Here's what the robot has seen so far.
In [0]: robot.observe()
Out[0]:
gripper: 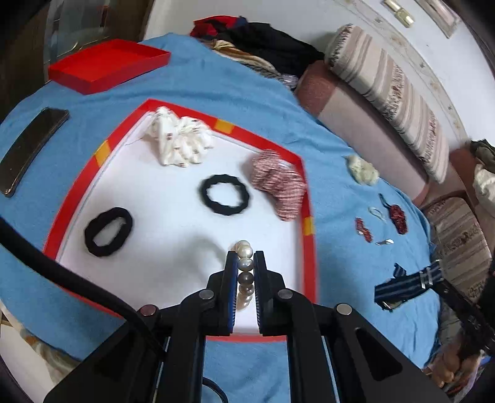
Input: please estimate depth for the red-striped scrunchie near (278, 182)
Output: 23.4 centimeters
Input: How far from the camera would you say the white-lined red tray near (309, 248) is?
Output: 21.6 centimeters
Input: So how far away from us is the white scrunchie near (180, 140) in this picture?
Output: 19.8 centimeters
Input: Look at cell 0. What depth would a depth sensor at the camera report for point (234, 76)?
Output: 41.1 centimeters
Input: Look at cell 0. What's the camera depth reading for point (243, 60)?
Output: 46.9 centimeters
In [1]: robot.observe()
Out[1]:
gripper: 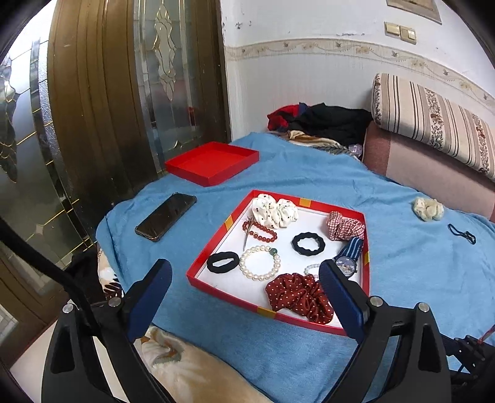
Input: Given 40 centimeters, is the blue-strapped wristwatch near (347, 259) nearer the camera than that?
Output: Yes
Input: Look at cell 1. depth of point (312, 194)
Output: 45.7 centimeters
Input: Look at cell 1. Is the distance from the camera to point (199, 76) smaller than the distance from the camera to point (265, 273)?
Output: No
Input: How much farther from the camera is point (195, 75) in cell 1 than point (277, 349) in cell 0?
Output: 68.7 centimeters
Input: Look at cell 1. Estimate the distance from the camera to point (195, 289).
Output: 26.5 centimeters
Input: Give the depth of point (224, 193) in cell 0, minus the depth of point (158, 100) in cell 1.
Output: -52.9 centimeters
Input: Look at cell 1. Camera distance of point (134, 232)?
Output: 36.9 centimeters
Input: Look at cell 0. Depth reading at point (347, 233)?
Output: 30.5 centimeters
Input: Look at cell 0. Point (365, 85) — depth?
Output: 41.4 centimeters
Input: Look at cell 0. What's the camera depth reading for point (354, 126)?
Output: 54.1 centimeters
